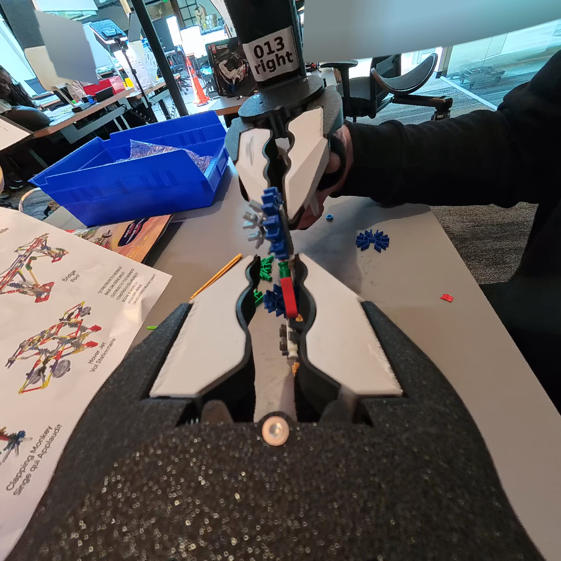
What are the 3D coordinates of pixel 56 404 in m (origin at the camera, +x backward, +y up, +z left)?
(-0.120, -0.063, 0.114)

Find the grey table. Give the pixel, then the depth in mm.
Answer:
(379, 288), 243 mm

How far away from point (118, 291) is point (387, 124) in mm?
322

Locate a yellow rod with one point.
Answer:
[217,276]

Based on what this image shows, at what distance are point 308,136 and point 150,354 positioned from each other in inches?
6.14

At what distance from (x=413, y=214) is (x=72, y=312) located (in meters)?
0.361

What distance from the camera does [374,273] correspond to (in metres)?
0.258

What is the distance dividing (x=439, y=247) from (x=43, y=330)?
345 mm

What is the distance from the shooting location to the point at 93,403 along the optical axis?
60 millimetres

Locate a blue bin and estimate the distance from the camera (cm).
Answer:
[130,182], 38.4 cm

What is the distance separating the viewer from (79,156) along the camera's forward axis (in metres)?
0.475

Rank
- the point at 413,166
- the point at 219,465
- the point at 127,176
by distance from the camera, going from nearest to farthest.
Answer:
the point at 219,465 < the point at 413,166 < the point at 127,176

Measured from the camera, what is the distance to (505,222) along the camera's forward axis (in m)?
1.285

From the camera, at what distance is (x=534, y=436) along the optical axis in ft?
0.489

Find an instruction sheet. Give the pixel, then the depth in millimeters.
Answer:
(76,303), 148 millimeters

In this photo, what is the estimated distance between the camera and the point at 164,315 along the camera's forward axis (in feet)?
0.902

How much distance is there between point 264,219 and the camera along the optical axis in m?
0.123

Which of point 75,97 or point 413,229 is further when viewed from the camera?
point 75,97

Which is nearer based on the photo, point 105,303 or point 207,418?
point 207,418

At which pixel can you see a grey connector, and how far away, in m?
(255, 226), 0.127 m

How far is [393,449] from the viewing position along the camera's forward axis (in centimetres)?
4.8

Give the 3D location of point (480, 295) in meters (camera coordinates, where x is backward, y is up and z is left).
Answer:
(-0.218, -0.014, -0.185)
